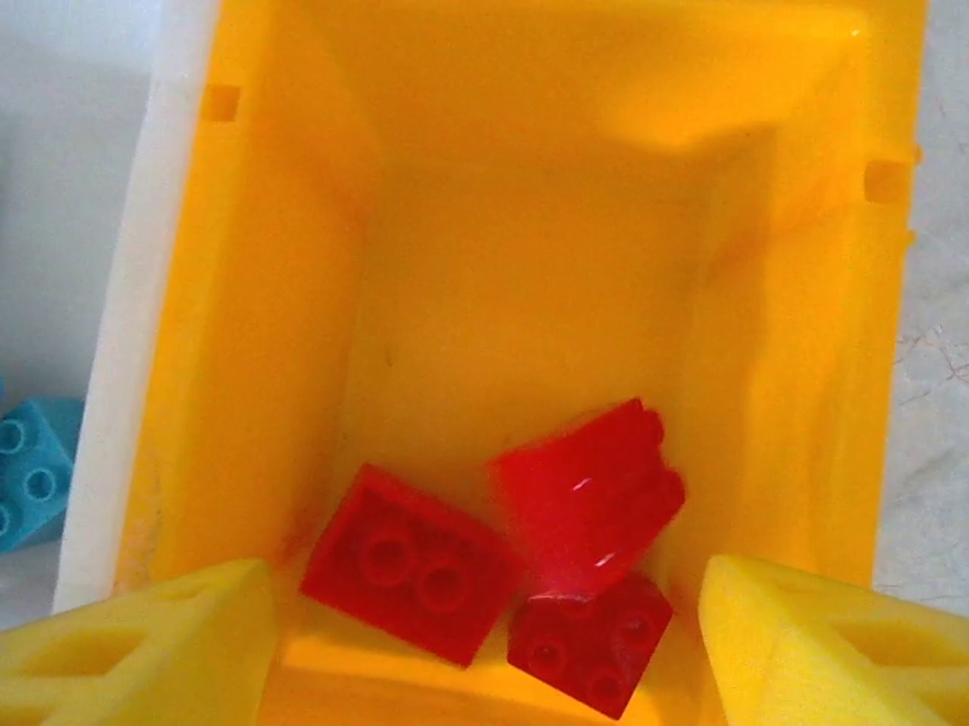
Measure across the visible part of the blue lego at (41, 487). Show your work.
Actual size ≈ 4.1 cm
Edges: (41, 398), (41, 540)
Size in the image = 540 - 398 = 142 px
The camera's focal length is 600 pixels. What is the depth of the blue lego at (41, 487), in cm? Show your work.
Depth = focal length * actual size / size in the image = 600 * 4.1 / 142 = 17.3 cm
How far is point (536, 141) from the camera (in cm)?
15.9
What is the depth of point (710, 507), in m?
0.142
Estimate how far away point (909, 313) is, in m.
0.167
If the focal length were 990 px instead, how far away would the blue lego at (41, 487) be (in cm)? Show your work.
Depth = focal length * actual size / size in the image = 990 * 4.1 / 142 = 28.6 cm
